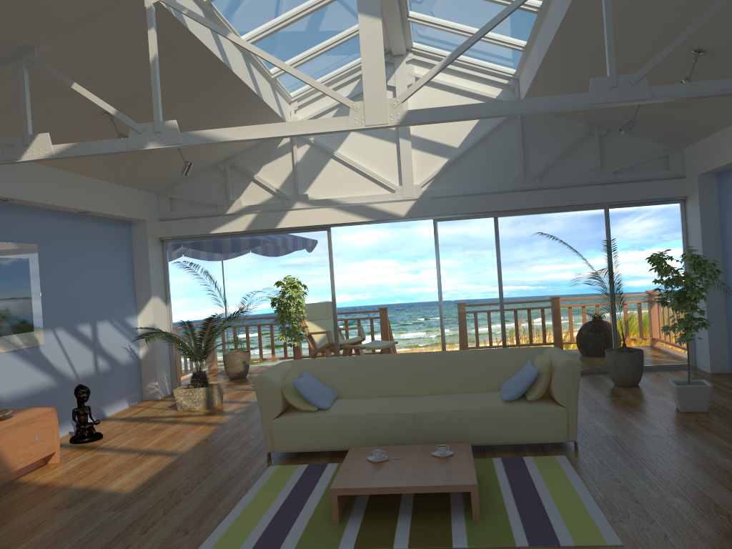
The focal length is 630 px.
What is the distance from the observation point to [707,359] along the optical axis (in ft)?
23.2

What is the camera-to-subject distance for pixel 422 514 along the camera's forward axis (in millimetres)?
3514

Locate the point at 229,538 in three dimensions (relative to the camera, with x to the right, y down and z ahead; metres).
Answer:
(-0.73, 1.40, 3.36)

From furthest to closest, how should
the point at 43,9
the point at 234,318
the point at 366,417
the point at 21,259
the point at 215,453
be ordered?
1. the point at 234,318
2. the point at 21,259
3. the point at 215,453
4. the point at 366,417
5. the point at 43,9

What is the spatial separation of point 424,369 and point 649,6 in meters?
3.16

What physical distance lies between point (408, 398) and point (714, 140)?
4266 millimetres

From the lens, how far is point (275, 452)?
501cm

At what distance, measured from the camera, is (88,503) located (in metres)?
4.12

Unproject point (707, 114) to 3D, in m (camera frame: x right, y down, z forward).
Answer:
(3.24, -1.53, 6.03)

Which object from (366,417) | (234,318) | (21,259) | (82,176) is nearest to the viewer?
(366,417)

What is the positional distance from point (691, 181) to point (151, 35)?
19.6ft

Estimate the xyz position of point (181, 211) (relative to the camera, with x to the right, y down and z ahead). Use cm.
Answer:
(-234, -79, 805)

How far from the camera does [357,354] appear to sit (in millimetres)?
8262

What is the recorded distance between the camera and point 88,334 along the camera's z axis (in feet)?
21.9

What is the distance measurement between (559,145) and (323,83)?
2.95 metres

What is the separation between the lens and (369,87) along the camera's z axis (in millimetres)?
3788

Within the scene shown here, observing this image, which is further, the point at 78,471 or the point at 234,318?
the point at 234,318

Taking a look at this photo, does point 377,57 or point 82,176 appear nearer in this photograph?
point 377,57

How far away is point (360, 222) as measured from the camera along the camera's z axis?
778 cm

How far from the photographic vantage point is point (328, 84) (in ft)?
25.8

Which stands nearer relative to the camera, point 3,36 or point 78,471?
point 3,36

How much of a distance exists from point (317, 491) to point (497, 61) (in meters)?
5.34

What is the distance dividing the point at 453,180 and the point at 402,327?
23.2ft
